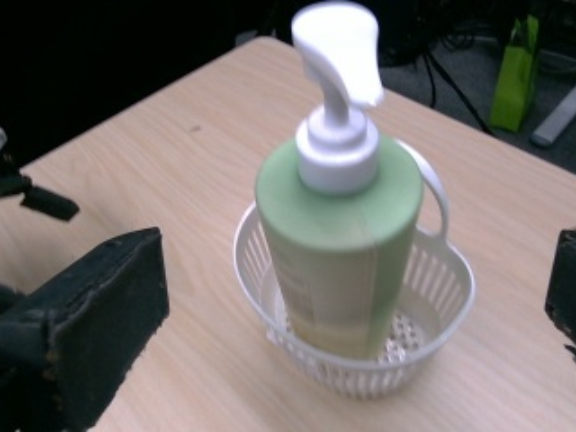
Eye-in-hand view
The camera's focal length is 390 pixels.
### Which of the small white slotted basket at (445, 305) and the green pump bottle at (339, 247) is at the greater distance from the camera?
It would be the small white slotted basket.

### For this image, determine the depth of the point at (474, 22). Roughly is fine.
Estimated at 181 cm.

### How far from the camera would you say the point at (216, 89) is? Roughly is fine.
Its depth is about 57 cm.

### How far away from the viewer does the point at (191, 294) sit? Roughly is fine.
Maybe 37 cm.

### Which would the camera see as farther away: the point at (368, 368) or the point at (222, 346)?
The point at (222, 346), it's more distant.

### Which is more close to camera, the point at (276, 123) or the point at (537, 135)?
The closer one is the point at (276, 123).

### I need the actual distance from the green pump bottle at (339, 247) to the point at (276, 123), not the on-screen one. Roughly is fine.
Around 37 cm, point to point.

